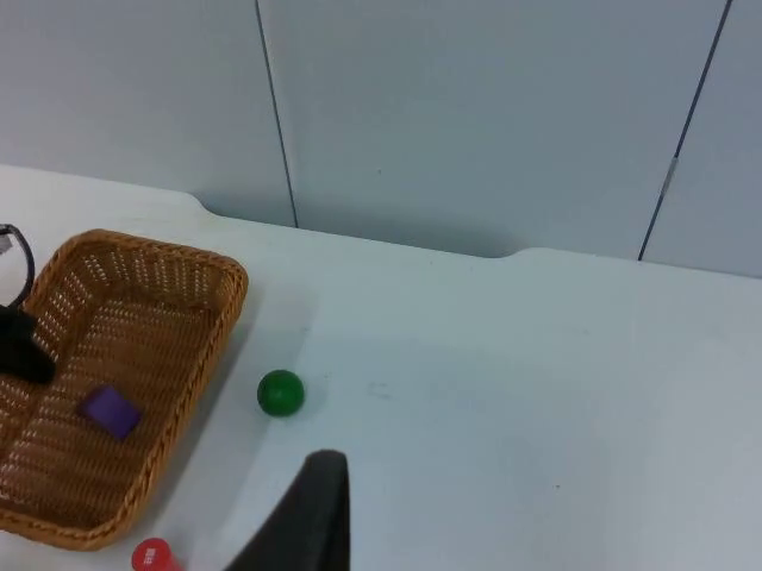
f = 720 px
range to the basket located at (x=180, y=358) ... 731 millimetres.
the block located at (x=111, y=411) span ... 50 millimetres.
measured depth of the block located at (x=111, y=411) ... 659 millimetres.
